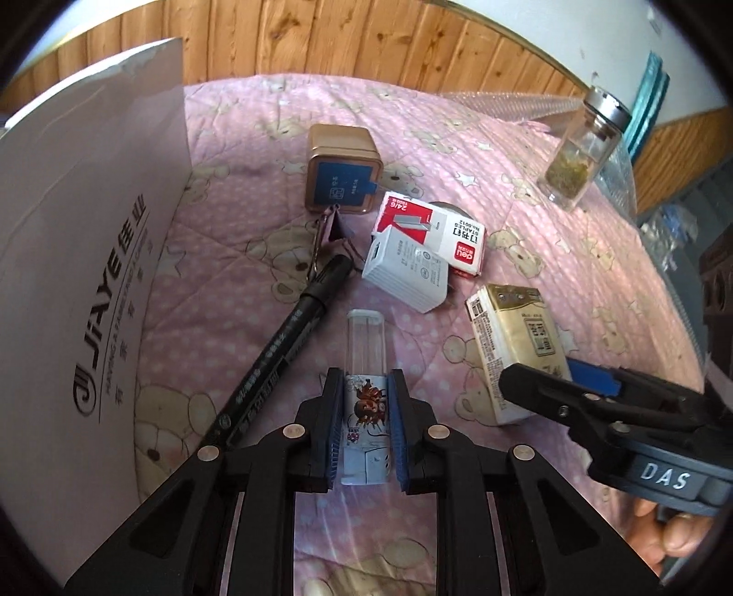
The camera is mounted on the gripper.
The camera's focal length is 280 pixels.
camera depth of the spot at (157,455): 8.7cm
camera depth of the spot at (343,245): 17.1cm
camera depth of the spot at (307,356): 13.0cm
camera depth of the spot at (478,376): 14.2cm
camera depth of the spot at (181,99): 12.4cm
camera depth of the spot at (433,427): 8.0cm
